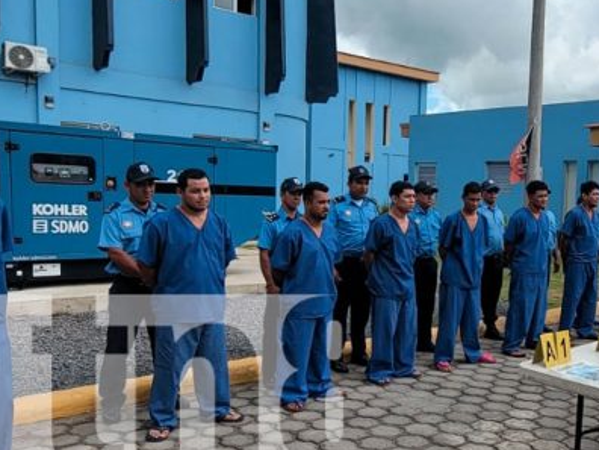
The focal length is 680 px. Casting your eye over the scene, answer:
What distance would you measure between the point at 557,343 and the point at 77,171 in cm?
859

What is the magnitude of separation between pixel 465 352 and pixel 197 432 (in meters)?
2.88

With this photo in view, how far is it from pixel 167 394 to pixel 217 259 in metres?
0.91

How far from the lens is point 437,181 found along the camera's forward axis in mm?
18801

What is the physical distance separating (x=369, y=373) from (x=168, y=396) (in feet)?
6.27

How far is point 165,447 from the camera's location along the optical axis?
4144 mm

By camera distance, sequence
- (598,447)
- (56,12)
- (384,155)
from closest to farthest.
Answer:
(598,447), (56,12), (384,155)

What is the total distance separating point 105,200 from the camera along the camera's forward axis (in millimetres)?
10695

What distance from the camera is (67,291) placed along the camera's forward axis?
9.82 metres

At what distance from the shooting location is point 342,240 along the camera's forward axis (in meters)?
6.20

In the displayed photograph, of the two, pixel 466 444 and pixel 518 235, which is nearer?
pixel 466 444

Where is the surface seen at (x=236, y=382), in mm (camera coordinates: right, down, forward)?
(-503, 1273, 5508)

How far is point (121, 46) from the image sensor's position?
1601cm

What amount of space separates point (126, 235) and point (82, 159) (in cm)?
638

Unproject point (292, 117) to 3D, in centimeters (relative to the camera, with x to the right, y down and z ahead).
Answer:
(-17, -301, 1948)

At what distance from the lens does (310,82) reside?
1972 centimetres

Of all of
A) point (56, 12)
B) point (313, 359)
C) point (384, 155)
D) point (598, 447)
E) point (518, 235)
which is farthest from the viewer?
point (384, 155)

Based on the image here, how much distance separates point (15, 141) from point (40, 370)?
492 cm

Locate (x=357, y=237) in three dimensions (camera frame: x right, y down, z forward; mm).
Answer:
(532, 112, 6184)

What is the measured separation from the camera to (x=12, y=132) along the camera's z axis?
996cm

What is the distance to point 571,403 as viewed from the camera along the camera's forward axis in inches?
199

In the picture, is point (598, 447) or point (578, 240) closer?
point (598, 447)

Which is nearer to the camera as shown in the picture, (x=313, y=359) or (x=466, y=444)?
(x=466, y=444)
